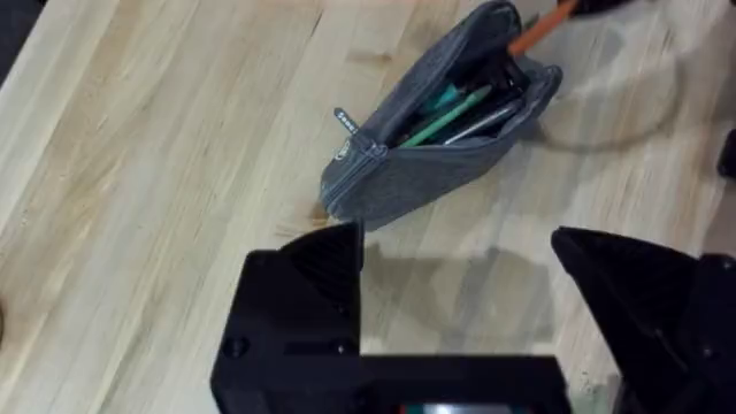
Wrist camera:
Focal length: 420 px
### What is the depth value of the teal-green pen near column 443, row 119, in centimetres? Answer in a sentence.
Along the camera's viewing axis, the teal-green pen near column 443, row 119 is 38.4 cm out.

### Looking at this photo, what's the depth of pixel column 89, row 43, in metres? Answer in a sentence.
From the viewpoint of this photo, pixel column 89, row 43 is 0.471 m away.

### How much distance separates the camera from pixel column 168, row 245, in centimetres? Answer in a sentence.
In camera coordinates, pixel column 168, row 245 has a depth of 41.7 cm.

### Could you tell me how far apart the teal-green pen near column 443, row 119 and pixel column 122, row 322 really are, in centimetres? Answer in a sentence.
The estimated distance from pixel column 122, row 322 to the teal-green pen near column 443, row 119 is 36.4 cm.

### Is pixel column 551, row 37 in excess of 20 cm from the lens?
Yes

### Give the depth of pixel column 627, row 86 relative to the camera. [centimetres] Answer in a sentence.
The camera sees pixel column 627, row 86 at a depth of 40.0 cm.

